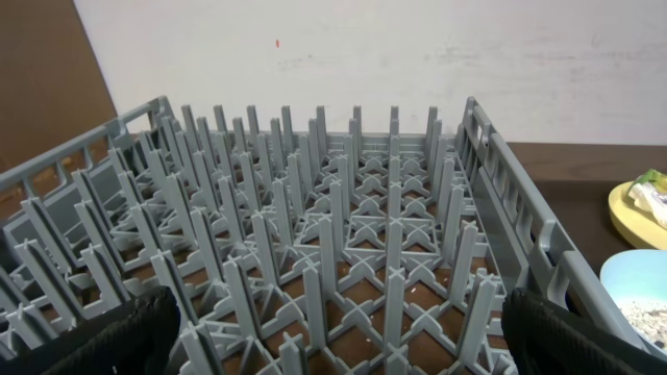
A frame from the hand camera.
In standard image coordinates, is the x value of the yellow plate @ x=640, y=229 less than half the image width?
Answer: no
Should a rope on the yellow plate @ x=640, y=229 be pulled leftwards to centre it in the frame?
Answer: yes
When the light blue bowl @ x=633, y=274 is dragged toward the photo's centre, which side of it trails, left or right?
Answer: right
